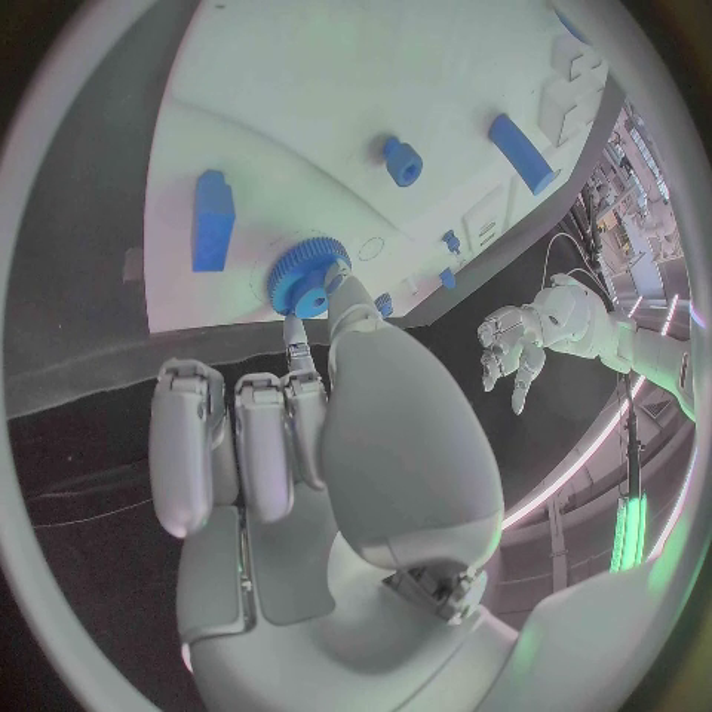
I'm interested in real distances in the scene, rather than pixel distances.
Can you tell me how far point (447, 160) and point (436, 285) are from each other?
27.7cm

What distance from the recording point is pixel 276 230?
9.2 cm

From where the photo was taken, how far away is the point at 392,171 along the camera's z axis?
2.46 inches

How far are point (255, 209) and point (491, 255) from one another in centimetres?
44.0

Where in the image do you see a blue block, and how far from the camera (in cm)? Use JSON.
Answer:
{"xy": [212, 221], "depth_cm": 4.5}

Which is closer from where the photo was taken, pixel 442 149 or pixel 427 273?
pixel 442 149

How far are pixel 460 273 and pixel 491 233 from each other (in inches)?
4.96

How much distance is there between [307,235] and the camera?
10.7cm

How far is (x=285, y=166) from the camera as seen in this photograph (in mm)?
65

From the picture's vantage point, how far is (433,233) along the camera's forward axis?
0.174 meters

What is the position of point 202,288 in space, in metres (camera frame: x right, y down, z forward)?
(-0.086, -0.032, 0.097)

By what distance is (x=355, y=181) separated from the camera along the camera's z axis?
73 millimetres

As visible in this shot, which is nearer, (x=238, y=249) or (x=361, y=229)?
(x=238, y=249)

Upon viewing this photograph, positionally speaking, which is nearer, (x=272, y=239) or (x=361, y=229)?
(x=272, y=239)

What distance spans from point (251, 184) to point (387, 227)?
0.328 ft

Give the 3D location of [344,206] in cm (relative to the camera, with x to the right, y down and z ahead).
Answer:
(-0.3, -6.7, 10.1)

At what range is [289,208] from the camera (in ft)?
0.279

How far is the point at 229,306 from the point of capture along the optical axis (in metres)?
0.124
